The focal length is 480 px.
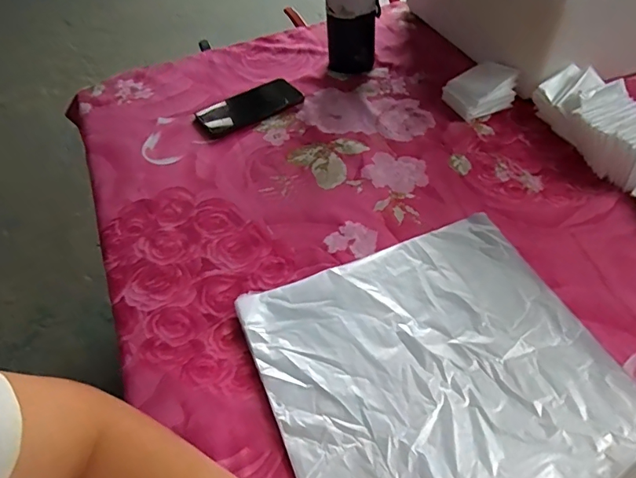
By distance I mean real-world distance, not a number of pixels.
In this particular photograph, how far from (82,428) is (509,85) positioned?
668 millimetres

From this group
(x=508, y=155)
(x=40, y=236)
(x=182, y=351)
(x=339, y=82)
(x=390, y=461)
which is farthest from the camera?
(x=40, y=236)

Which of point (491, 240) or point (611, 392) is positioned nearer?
point (611, 392)

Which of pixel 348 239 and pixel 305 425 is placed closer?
pixel 305 425

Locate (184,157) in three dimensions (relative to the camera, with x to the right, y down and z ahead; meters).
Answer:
(-0.187, -0.114, 0.673)

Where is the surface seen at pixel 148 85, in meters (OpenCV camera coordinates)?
(-0.282, -0.255, 0.796)

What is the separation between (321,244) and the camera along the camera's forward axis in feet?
1.85

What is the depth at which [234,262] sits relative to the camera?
555 mm

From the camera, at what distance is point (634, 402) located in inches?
16.52

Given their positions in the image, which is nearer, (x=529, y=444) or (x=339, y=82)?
(x=529, y=444)

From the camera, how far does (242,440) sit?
0.43 metres

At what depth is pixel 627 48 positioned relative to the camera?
2.237 ft

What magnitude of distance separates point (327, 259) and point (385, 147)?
210 millimetres

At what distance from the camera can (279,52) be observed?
2.778 ft

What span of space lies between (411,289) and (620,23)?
18.93 inches

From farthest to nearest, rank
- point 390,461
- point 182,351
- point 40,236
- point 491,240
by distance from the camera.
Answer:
point 40,236, point 491,240, point 182,351, point 390,461

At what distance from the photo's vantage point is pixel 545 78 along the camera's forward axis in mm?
673

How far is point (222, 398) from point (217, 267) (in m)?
0.16

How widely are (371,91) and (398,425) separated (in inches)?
20.30

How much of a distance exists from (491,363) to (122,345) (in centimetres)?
37.4

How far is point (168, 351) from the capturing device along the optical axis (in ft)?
1.62

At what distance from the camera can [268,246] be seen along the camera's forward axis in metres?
0.57

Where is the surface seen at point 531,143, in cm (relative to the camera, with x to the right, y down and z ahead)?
(29.3, -13.1, 65.9)
